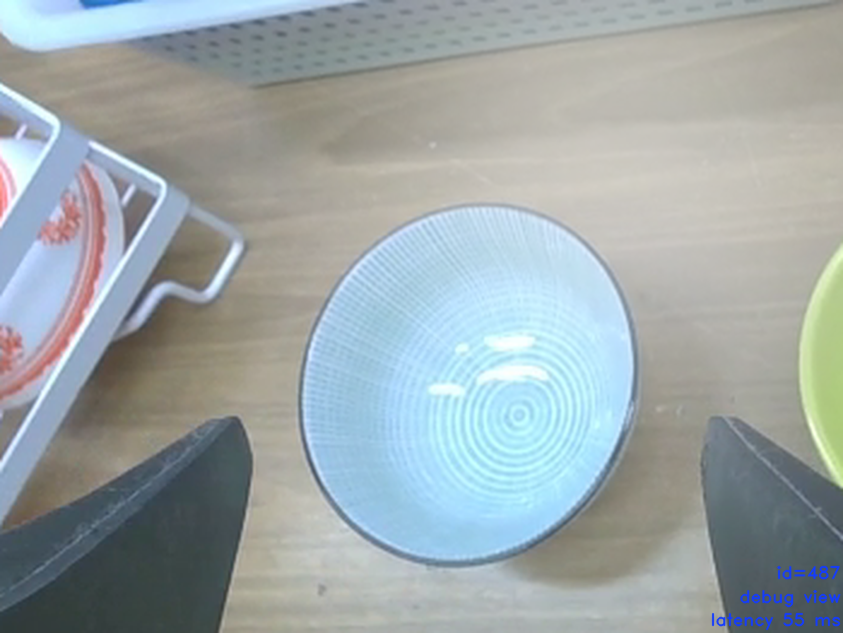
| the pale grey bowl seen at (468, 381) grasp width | 11 centimeters. |
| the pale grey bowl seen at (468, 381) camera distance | 33 centimeters. |
